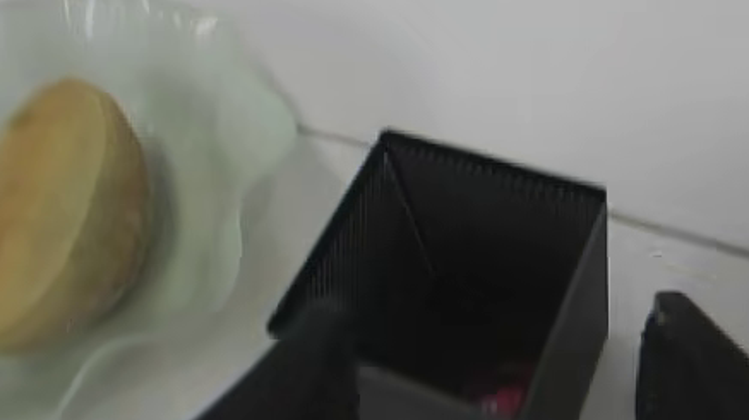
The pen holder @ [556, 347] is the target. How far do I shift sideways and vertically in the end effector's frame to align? right: 0.018 metres and down: 0.066 metres
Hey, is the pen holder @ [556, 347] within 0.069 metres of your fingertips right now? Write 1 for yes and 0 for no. 0
